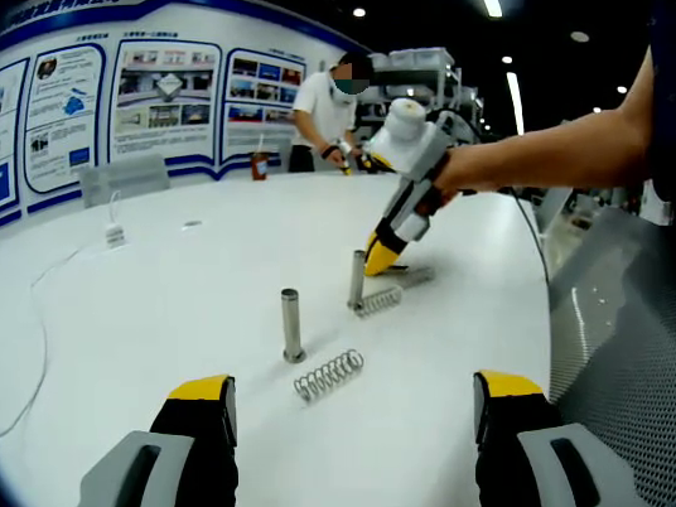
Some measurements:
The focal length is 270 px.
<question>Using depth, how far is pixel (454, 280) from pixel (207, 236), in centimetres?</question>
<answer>39.8 centimetres</answer>
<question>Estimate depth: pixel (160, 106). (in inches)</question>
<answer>60.1 inches</answer>
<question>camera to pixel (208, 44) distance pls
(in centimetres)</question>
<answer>155.2 centimetres</answer>
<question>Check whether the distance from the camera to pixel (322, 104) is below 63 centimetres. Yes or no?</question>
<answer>no</answer>
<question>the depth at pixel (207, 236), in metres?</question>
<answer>0.426 metres</answer>
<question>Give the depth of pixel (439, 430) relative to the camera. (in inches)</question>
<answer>5.3 inches</answer>
